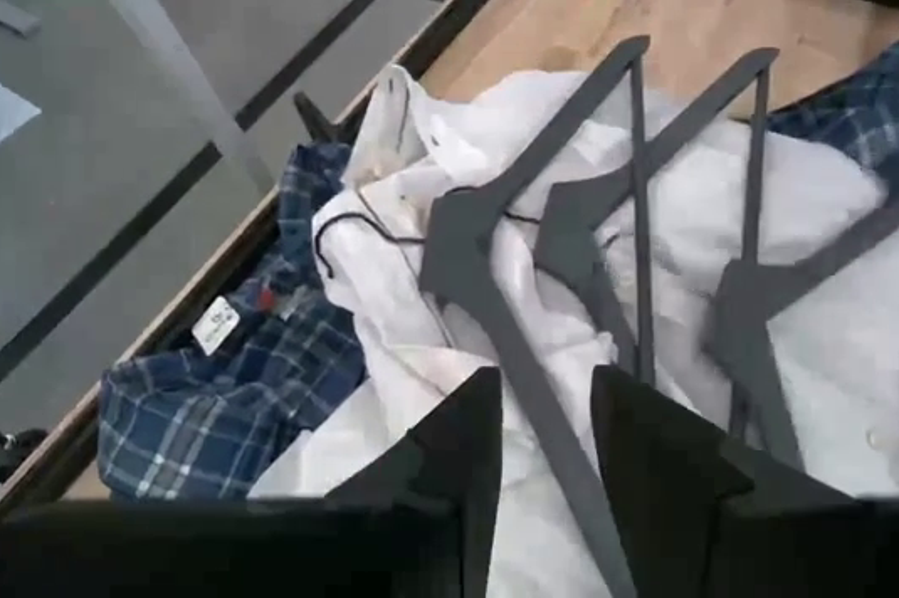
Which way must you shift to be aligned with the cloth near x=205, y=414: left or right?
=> left
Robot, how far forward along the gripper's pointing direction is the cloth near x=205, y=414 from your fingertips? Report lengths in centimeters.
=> 22.6
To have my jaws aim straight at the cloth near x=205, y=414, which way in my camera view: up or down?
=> down
